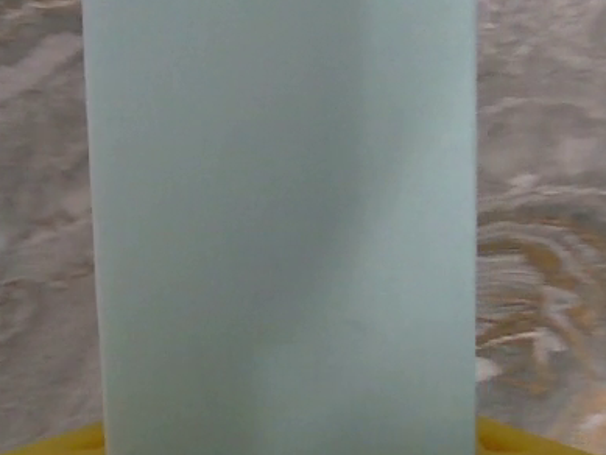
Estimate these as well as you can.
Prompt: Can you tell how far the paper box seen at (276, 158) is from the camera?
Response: Approximately 6.2 cm.

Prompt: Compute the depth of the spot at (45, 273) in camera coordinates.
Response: Approximately 21.9 cm.

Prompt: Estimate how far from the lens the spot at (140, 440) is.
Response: Approximately 6.6 cm.

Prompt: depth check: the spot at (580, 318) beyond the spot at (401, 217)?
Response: Yep.

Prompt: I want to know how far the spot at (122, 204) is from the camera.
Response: Approximately 6.4 cm.

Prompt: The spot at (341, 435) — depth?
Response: Approximately 6.4 cm.

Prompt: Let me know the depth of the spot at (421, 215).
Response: Approximately 6.2 cm.

